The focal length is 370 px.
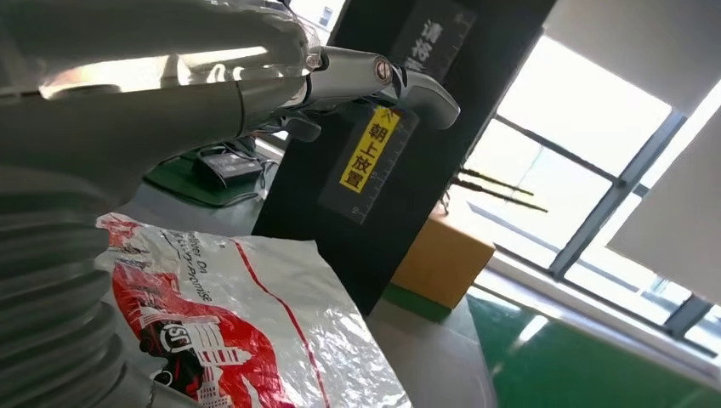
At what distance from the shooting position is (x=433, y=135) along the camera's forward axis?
332mm

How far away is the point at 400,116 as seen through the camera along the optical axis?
0.329 meters

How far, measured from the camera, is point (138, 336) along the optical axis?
0.164 metres
